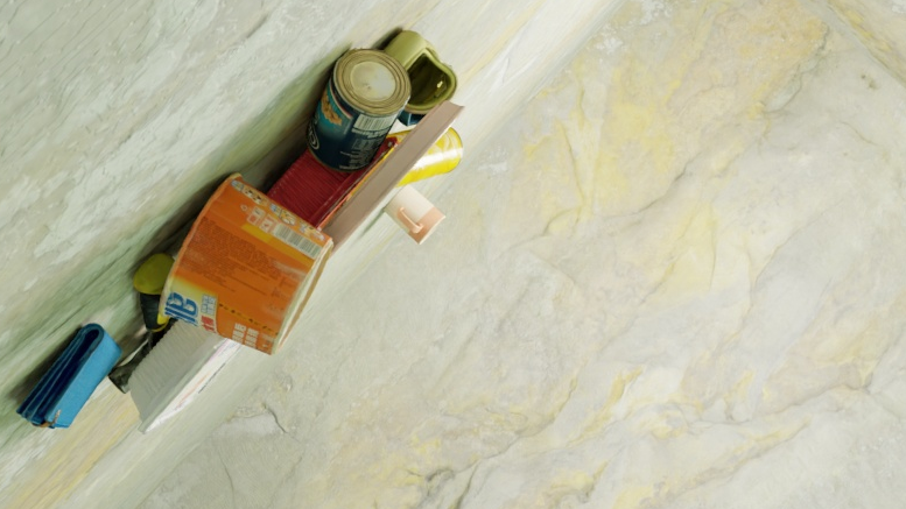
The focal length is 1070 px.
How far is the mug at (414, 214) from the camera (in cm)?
223.9
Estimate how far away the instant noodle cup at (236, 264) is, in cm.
98.3
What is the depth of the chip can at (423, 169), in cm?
133.4
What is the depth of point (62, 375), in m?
0.982
